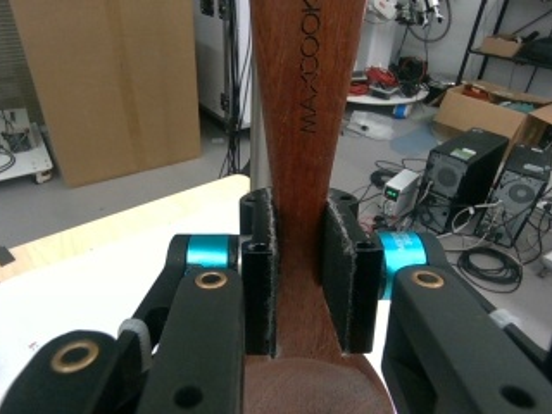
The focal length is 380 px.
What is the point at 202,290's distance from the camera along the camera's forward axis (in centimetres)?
6.3

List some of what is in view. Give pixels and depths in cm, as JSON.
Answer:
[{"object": "smooth reddish wooden spoon", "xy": [304, 130], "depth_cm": 8.1}]

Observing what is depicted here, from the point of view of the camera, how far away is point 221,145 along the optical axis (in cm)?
226.6

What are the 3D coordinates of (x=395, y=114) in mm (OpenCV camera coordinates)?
(894, -692, 2850)

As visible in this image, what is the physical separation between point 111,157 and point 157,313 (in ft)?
6.42

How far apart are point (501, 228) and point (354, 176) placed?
758 mm

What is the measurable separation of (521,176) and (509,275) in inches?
15.25

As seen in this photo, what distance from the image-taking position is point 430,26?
10.237 feet

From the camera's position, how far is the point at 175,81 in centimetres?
183.0

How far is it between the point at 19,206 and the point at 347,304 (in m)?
1.98

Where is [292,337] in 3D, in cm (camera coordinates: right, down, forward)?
(0.5, 3.7, 10.8)

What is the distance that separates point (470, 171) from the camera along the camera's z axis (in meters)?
1.53

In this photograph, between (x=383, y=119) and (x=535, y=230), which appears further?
(x=383, y=119)

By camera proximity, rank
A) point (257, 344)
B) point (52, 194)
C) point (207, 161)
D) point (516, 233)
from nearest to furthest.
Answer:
point (257, 344), point (516, 233), point (52, 194), point (207, 161)

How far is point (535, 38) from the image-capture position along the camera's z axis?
8.429 feet

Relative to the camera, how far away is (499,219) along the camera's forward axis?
1.59 meters

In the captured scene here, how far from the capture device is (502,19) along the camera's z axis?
272.9cm

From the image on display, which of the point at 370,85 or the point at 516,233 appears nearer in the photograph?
the point at 516,233
